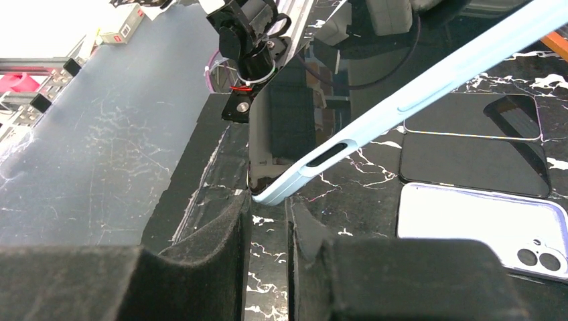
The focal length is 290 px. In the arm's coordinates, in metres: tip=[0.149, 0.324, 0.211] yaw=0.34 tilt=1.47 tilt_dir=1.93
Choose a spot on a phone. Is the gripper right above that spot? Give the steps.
Phone: pixel (495, 165)
Where the gripper would land: (269, 197)
Gap right in the image ≈ 0.215 m
Gap up in the image ≈ 0.110 m
Image right, in the arm's axes = (cos(yaw), sin(yaw)) = (cos(0.34), sin(0.34)) = (0.943, 0.333)
Image up, in the arm's axes = (-sin(yaw), cos(yaw)) = (-0.333, 0.943)
Move = gap right * image right + gap up * image up = 0.215 * (0.943, 0.333) + 0.110 * (-0.333, 0.943) = (0.166, 0.175) m
Goal = tip + move = (0.149, 0.324) + (0.166, 0.175) = (0.315, 0.499) m
Length of the move = sqrt(0.166^2 + 0.175^2) = 0.241 m
Lined up (within 0.02 m)? 0.241 >= 0.02, so no
